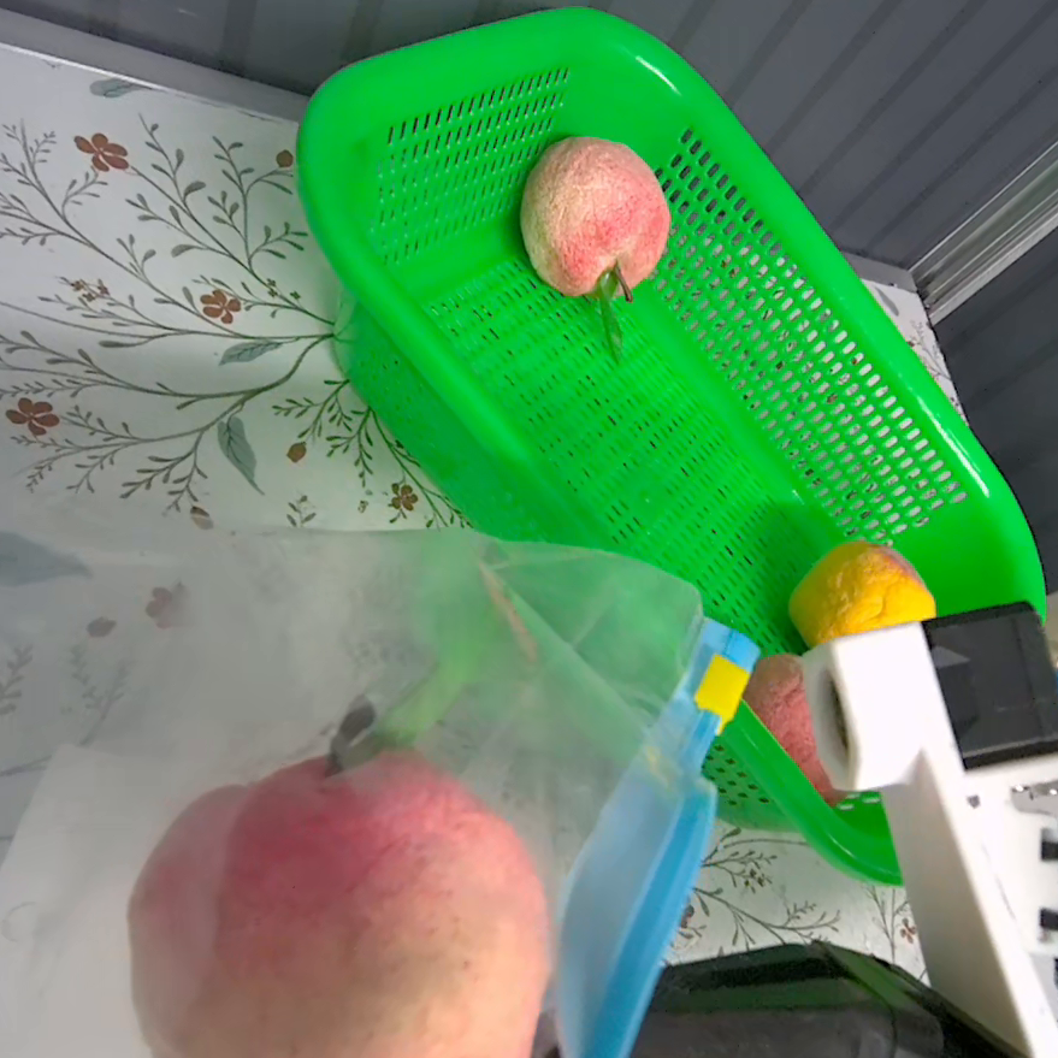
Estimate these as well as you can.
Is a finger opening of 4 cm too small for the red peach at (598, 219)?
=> yes
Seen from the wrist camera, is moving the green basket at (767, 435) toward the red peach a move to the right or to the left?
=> left
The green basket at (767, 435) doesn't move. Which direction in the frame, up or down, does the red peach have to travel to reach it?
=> down
